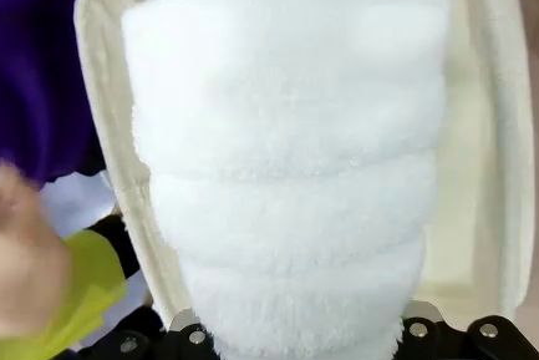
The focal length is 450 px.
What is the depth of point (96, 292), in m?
1.613
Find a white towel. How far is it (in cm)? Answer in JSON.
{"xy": [286, 75], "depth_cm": 7.2}
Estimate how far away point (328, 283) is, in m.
0.084
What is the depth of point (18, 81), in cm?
37.2
